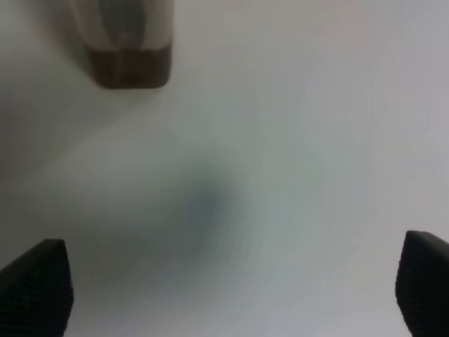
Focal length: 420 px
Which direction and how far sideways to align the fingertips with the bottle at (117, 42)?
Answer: Left 0.046m
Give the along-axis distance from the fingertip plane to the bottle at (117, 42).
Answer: 0.075m
